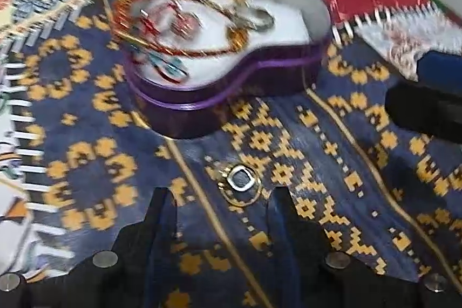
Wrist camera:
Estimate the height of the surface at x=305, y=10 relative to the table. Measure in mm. 21 mm.
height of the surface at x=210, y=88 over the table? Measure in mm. 28 mm.
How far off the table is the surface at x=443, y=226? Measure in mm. 0 mm.
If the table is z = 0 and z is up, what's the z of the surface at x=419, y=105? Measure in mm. 49 mm.
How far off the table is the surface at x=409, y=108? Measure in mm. 45 mm.
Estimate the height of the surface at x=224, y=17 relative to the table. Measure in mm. 16 mm.
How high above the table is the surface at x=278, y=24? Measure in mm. 16 mm.
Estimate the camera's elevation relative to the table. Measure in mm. 129 mm.
